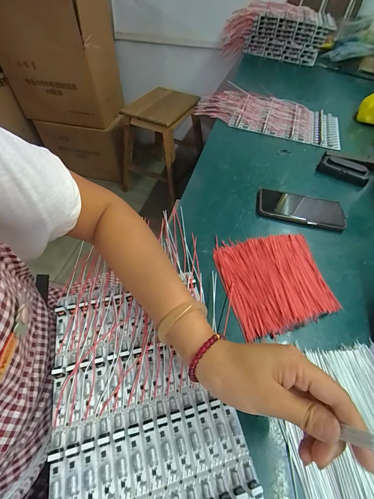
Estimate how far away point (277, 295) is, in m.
0.354
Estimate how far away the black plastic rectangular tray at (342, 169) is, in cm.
53.8
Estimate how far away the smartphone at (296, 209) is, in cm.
47.1
